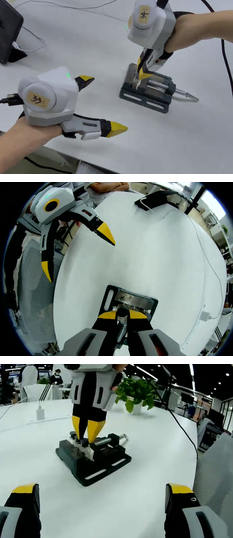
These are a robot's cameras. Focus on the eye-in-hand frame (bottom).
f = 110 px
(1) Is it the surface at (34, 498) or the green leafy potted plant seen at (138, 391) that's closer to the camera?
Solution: the surface at (34, 498)
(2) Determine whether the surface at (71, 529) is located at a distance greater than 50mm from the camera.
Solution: yes
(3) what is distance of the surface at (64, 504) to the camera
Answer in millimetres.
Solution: 149mm
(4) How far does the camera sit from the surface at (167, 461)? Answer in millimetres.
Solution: 321mm
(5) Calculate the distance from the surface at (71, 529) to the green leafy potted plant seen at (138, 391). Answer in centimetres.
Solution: 79.2cm
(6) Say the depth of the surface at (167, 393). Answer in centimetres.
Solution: 174.8cm
